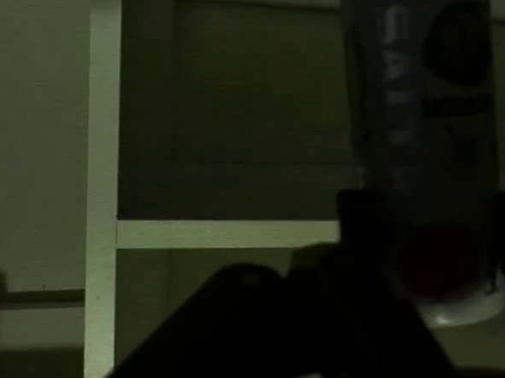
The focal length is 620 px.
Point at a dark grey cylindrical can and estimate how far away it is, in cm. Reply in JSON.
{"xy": [413, 8], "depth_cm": 15.2}
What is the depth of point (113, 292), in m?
0.28
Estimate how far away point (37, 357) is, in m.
0.63
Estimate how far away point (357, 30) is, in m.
0.16
